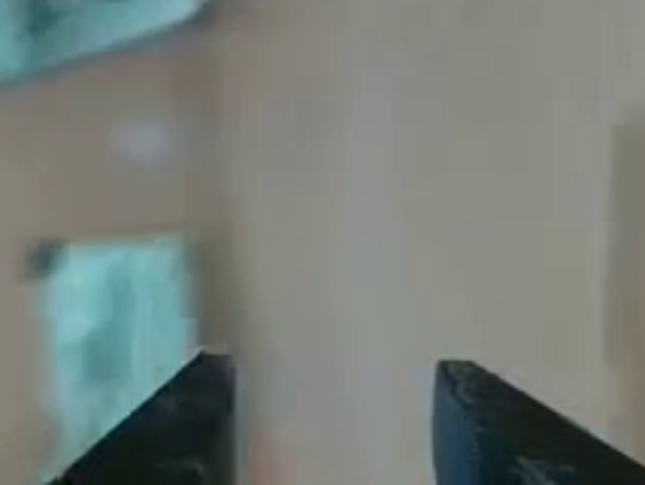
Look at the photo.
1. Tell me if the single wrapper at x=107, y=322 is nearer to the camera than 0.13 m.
no
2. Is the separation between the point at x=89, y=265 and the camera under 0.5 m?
yes
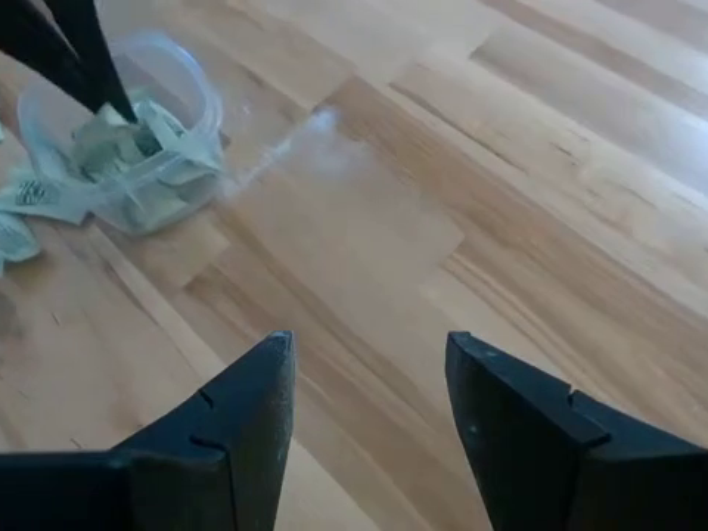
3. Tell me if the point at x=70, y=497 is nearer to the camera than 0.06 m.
yes
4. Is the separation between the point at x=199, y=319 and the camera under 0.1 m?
no
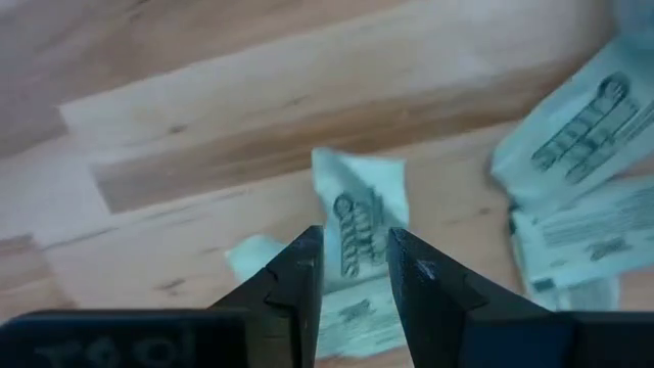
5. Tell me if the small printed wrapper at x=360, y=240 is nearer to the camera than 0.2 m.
yes
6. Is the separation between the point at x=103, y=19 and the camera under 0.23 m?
yes
